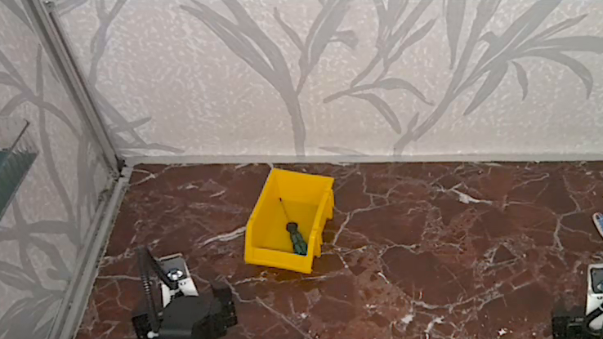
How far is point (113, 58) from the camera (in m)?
1.085
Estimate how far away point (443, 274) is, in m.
1.064
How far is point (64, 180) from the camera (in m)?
1.104
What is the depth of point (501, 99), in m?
1.178
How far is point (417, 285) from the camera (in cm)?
104.9
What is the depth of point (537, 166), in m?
1.233
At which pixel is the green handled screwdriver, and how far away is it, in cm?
(299, 243), 106.9 cm
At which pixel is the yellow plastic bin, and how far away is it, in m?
(285, 198), 1.169 m
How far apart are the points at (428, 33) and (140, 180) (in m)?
0.641
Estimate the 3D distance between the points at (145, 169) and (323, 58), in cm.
44.1
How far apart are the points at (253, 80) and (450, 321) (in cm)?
57.4
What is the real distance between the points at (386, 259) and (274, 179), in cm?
25.5
